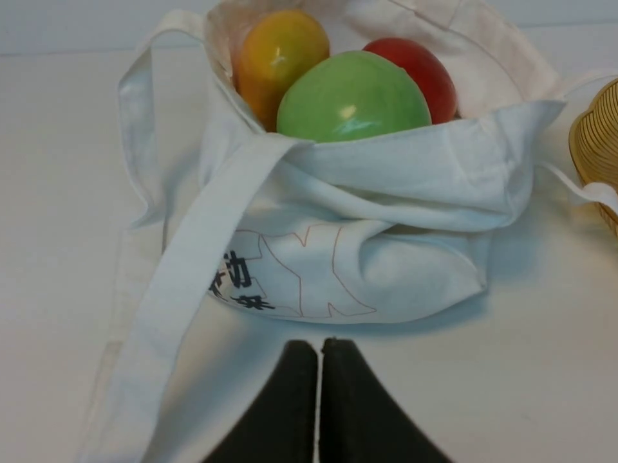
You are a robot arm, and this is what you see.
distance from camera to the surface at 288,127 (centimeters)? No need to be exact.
about 28 cm
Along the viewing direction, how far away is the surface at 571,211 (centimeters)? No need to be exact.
about 35 cm
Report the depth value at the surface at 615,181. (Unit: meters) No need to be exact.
about 0.34 m
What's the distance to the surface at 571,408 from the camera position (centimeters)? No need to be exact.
about 26 cm
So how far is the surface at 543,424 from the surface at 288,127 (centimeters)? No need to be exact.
about 18 cm
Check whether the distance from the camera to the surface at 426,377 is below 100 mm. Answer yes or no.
no
